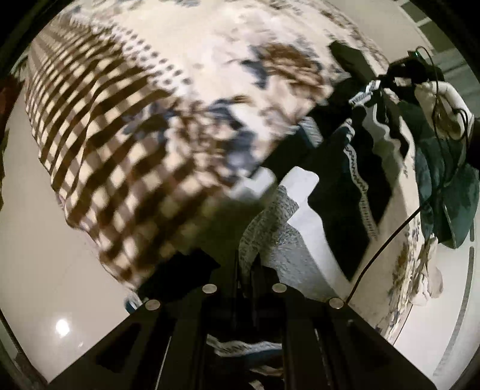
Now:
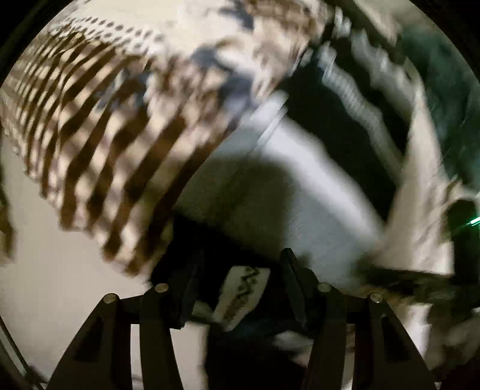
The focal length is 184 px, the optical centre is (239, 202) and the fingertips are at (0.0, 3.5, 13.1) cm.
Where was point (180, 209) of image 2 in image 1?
[179, 236]
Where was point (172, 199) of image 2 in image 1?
[174, 226]
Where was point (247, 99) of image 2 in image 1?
[247, 156]
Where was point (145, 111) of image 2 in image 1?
[164, 146]
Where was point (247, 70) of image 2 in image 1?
[253, 129]
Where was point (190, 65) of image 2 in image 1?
[207, 113]
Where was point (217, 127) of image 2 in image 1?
[220, 174]
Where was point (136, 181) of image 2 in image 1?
[146, 205]
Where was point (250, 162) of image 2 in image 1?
[243, 211]
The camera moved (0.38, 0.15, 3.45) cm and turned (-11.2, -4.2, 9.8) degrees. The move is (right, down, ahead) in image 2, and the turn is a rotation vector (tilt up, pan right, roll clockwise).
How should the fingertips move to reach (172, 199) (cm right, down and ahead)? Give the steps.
In image 1: (174, 226)
Lens distortion: small
Corrected for the turn = (174, 226) rotated by (11.2, 4.2, -9.8) degrees = (191, 199)
Parallax in x = 191 - 172 = 19 px
Pixels from centre = 191 - 239 = -48 px
Depth = (focal length * move right - pixels from centre * move ahead) / parallax = (184 * 0.38 - (-48) * 3.45) / 19 = (69.92 - (-165.6)) / 19 = 235.52 / 19 = 12.4 cm
Right of the camera ~ -4.8 cm
Down from the camera ~ -0.2 cm
From the fingertips = (right, down, depth) - fingertips = (-4.8, -0.2, 12.4) - (0.0, 3.5, 13.1) = (-4.8, -3.7, -0.7) cm
Would closing now pinch that exact spot? no
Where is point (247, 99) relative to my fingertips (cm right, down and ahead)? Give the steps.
In image 1: (247, 156)
Lens distortion: too large to triangulate
Depth ~ 14.3 cm
Right of the camera ~ 0.7 cm
Down from the camera ~ -9.0 cm
From the fingertips = (right, down, depth) - fingertips = (0.7, -9.0, 14.3) - (0.0, 3.5, 13.1) = (0.7, -12.5, 1.2) cm
Would closing now pinch that exact spot? no
